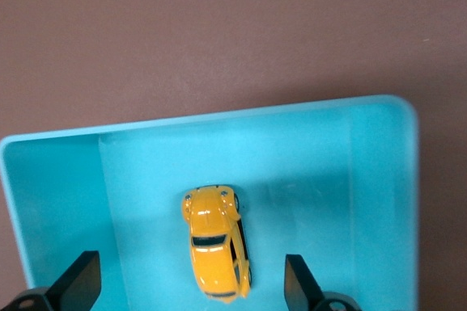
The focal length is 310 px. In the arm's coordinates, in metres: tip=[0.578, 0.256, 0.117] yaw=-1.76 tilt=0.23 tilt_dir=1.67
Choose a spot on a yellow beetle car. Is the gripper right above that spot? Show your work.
Yellow beetle car: pixel (216, 241)
Spot straight below the gripper: (226, 210)
Error right in the image ≈ -0.006 m
Error up in the image ≈ -0.023 m
Image right, in the arm's axes = (cos(yaw), sin(yaw)) = (cos(-1.76), sin(-1.76)) = (-0.188, -0.982)
Image up, in the arm's axes = (-sin(yaw), cos(yaw)) = (0.982, -0.188)
Move = error right × image right + error up × image up = -0.006 × (-0.188, -0.982) + (-0.023) × (0.982, -0.188) = (-0.021, 0.010) m
Target = tip + move = (0.578, 0.256) + (-0.021, 0.010) = (0.557, 0.266) m
Length of the move = √((-0.021)² + 0.010²) = 0.023 m
Lined up (within 0.02 m)? 0.023 ≥ 0.02, so no
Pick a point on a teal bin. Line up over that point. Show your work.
Teal bin: pixel (56, 199)
Spot straight below the gripper: (226, 210)
Error right in the image ≈ -0.123 m
Error up in the image ≈ 0.017 m
Image right, in the arm's axes = (cos(yaw), sin(yaw)) = (cos(-1.76), sin(-1.76)) = (-0.188, -0.982)
Image up, in the arm's axes = (-sin(yaw), cos(yaw)) = (0.982, -0.188)
Move = error right × image right + error up × image up = -0.123 × (-0.188, -0.982) + 0.017 × (0.982, -0.188) = (0.040, 0.118) m
Target = tip + move = (0.578, 0.256) + (0.040, 0.118) = (0.618, 0.374) m
Length of the move = √(0.040² + 0.118²) = 0.125 m
Already lined up (within 0.02 m)? 0.125 ≥ 0.02, so no
